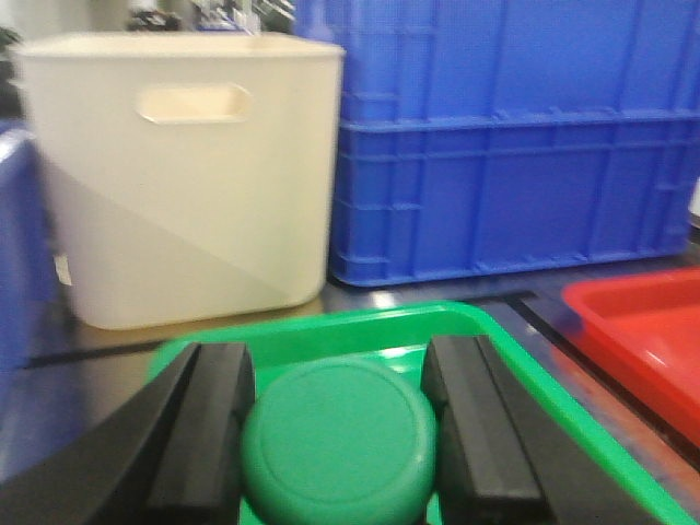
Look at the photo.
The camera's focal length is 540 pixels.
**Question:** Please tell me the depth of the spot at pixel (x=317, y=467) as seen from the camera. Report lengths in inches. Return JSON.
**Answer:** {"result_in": 3.5}

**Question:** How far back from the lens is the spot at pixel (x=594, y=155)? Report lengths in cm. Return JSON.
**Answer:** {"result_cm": 54.6}

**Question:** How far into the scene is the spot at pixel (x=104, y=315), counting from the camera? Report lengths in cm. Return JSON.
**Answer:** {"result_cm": 45.1}

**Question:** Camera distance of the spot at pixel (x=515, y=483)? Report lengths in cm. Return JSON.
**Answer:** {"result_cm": 7.4}

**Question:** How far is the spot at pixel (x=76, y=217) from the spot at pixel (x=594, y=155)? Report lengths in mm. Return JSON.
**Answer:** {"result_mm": 480}

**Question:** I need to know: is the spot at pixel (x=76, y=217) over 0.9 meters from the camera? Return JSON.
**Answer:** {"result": false}

